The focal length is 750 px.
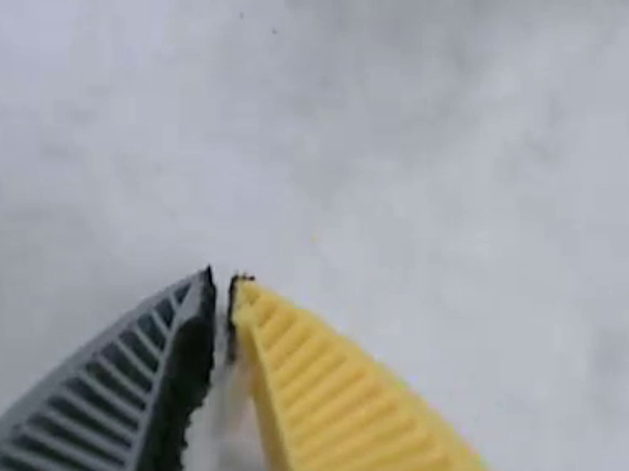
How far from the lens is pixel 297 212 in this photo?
0.147 meters

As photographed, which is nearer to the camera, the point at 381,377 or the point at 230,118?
the point at 381,377

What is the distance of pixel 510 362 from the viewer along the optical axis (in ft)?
0.440

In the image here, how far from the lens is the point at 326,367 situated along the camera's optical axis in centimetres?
11.2

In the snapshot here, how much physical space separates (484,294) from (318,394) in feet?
0.143

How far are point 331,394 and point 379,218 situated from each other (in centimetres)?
4.6

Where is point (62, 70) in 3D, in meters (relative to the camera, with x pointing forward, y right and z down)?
(0.166, -0.058, -0.038)

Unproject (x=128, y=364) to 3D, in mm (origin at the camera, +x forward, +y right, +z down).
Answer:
(109, -27, 19)

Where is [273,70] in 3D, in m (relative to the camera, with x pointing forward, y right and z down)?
(0.153, -0.008, -0.034)

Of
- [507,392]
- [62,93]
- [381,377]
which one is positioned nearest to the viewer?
[381,377]

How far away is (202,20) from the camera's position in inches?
6.25

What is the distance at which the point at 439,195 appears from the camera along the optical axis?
0.141 metres

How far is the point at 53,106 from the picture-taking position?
16.5 cm

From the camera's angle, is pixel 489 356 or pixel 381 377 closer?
pixel 381 377

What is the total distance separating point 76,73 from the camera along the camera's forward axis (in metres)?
0.165

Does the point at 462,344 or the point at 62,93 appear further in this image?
the point at 62,93

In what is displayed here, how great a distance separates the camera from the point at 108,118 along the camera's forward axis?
161 millimetres

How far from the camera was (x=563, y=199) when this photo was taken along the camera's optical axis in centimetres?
13.5

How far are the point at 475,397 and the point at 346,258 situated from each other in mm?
33

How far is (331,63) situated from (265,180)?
0.090ft

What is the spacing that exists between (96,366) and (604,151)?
0.093 metres

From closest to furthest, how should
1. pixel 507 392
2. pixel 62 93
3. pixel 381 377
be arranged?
pixel 381 377 → pixel 507 392 → pixel 62 93
